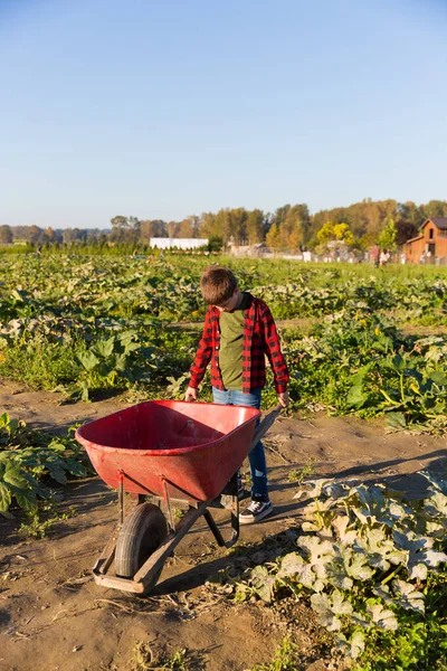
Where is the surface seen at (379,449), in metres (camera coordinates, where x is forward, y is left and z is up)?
(5.46, -1.44, -1.05)

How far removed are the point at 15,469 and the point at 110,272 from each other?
16014 millimetres

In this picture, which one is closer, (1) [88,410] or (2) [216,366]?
(2) [216,366]

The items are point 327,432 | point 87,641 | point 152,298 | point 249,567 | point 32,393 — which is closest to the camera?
point 87,641

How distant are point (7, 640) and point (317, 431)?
12.2ft

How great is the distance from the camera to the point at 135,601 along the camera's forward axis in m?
3.01

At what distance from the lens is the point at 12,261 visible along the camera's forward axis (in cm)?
2989

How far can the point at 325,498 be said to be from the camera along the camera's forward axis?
150 inches

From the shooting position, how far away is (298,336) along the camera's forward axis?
32.4ft

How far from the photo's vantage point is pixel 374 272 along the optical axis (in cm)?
2452

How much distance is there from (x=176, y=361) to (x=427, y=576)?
535 centimetres

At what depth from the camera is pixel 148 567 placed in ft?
8.98

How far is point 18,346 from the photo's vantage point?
8.05 m

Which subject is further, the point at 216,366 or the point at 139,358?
the point at 139,358

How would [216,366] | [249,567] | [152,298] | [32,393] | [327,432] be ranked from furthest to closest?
[152,298] → [32,393] → [327,432] → [216,366] → [249,567]

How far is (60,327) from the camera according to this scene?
8.48 metres

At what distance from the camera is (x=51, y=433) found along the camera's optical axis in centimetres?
552

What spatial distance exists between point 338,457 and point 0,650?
10.7 feet

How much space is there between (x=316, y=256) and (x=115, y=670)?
50137 millimetres

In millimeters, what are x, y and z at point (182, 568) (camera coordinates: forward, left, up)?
(3350, 231, -1319)

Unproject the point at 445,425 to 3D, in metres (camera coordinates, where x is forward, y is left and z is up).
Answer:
(5.96, -2.24, -0.91)

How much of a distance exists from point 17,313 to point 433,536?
26.3ft

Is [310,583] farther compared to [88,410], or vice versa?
[88,410]
